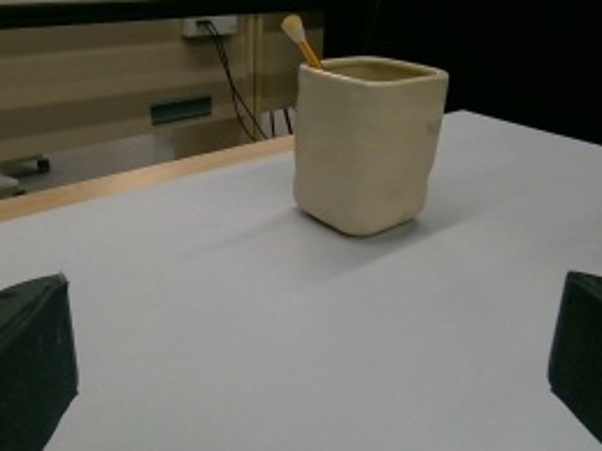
the cream square cup span across - 0.10 m
the cream square cup distance from viewpoint - 0.30 m
